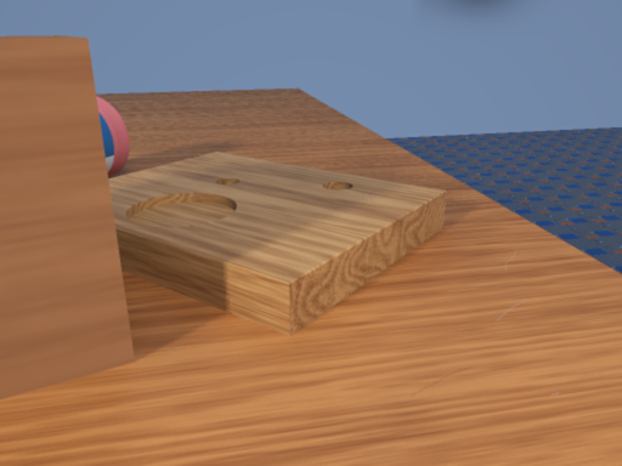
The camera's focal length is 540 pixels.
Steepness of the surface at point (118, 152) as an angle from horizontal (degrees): 76
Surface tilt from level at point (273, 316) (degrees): 90
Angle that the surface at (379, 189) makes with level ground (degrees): 0
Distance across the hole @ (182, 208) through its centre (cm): 5
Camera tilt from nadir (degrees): 69
